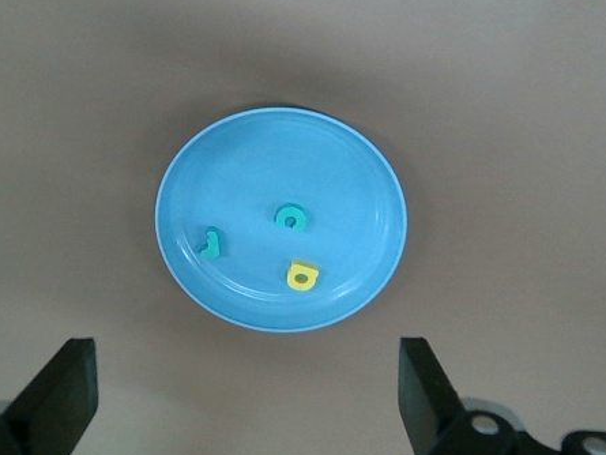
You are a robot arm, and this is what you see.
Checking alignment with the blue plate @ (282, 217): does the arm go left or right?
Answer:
Right.
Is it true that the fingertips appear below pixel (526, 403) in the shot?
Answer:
No.
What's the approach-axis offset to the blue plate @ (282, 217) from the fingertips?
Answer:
26.6 cm.
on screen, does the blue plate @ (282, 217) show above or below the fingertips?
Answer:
Above.
